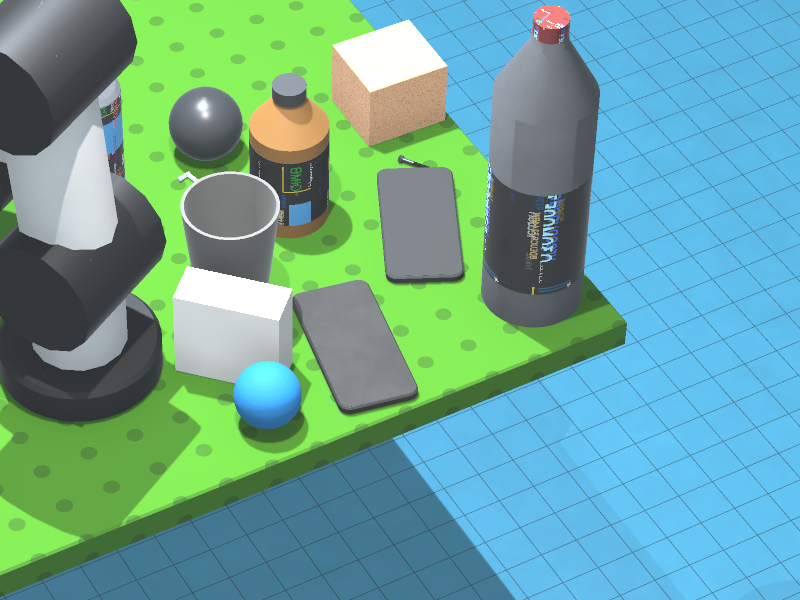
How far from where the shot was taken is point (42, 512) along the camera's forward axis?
8.556 feet

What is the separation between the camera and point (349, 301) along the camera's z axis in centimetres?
277.5

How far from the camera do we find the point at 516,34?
4.281 meters

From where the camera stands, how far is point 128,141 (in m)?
2.925

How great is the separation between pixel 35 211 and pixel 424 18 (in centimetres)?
180.0

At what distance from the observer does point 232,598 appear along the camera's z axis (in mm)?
3584

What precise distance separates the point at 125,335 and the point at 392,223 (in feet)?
0.946

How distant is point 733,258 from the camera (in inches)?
157.01

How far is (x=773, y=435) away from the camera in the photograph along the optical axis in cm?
377.9

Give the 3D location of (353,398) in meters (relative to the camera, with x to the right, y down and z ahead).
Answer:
(-0.039, 0.083, 2.694)

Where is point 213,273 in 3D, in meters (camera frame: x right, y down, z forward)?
(-0.155, -0.022, 2.681)

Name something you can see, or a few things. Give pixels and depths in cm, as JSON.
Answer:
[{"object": "ball", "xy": [205, 123], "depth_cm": 286.1}, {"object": "cup", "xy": [231, 224], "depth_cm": 276.4}]

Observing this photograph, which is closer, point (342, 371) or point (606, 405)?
point (342, 371)

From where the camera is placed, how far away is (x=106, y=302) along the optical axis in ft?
8.523

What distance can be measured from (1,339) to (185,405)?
0.164 metres

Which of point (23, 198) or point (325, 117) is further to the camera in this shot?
point (325, 117)

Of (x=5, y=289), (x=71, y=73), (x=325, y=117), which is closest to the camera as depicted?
(x=71, y=73)

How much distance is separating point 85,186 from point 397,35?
0.488 metres
